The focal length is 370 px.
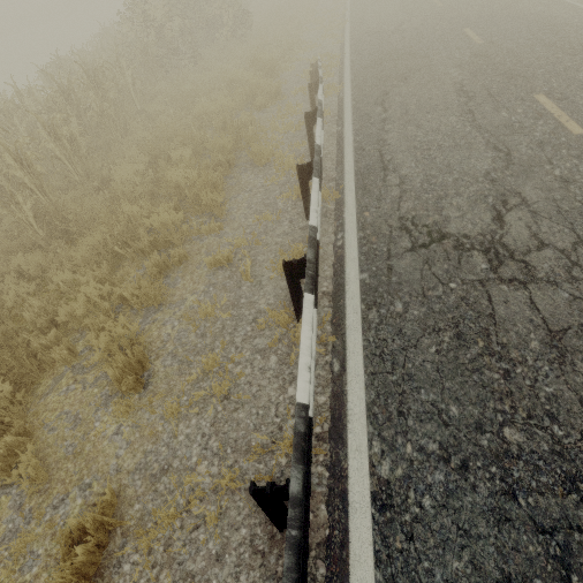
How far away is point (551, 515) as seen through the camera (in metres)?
2.59

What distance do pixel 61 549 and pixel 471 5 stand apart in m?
17.9

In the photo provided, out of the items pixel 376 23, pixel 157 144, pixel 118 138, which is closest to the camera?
pixel 157 144

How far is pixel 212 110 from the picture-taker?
8987mm

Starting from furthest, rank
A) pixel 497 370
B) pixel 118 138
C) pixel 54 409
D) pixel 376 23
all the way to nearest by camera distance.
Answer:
pixel 376 23
pixel 118 138
pixel 54 409
pixel 497 370

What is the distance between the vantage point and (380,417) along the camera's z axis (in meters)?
3.31

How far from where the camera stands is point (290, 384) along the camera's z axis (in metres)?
3.87

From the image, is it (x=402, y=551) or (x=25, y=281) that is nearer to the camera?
(x=402, y=551)

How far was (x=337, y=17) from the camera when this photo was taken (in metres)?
16.6

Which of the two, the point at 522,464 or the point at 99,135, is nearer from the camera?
the point at 522,464

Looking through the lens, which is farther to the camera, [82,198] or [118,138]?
[118,138]

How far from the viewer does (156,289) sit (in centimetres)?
493

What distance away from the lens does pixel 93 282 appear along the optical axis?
16.0ft

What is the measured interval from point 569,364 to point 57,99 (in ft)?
39.0

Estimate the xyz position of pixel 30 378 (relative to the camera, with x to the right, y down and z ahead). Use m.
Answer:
(-3.20, 1.05, 4.66)

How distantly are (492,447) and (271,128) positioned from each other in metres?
7.68

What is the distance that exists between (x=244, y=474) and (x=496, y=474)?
201cm

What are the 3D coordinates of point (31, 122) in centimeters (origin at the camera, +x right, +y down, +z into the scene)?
(-735, -480, 1018)

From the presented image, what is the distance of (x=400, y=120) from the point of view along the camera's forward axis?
284 inches

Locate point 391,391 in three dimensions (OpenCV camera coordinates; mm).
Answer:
(916, 899, 3446)

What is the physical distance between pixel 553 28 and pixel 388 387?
11824 mm

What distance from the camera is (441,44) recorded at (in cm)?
1006

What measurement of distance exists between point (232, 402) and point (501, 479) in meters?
2.41
